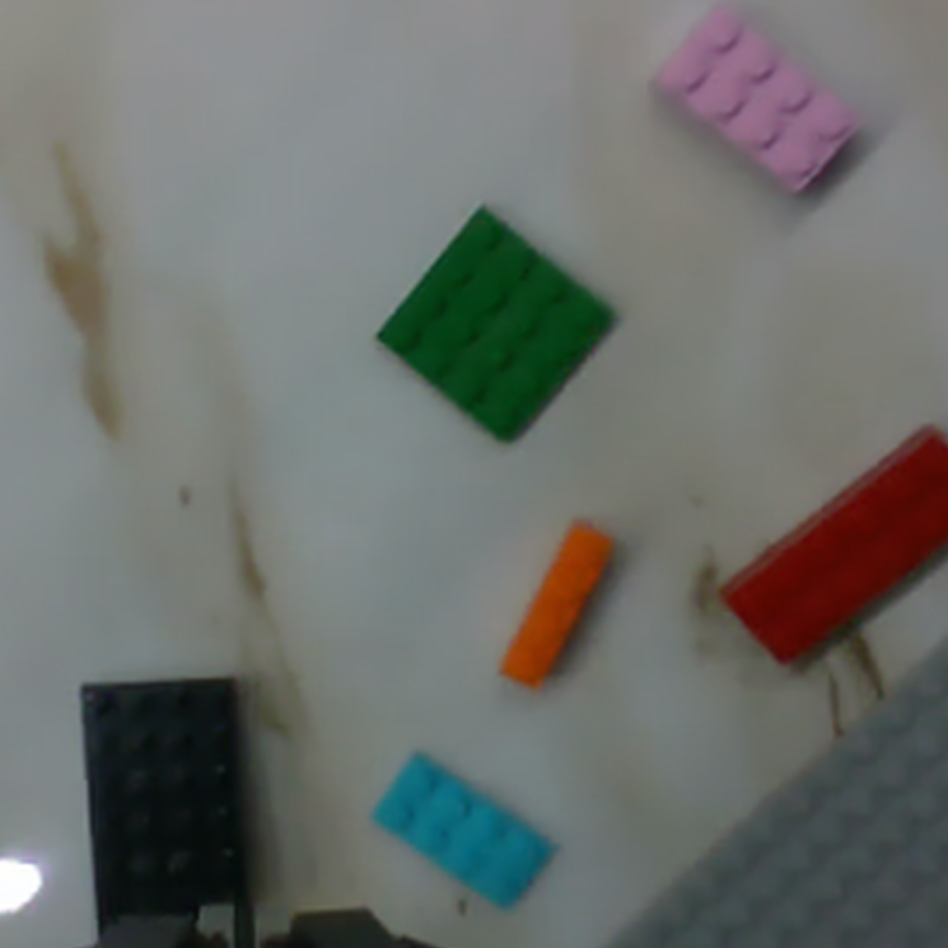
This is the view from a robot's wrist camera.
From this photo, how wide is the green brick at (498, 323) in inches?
~1.3 inches
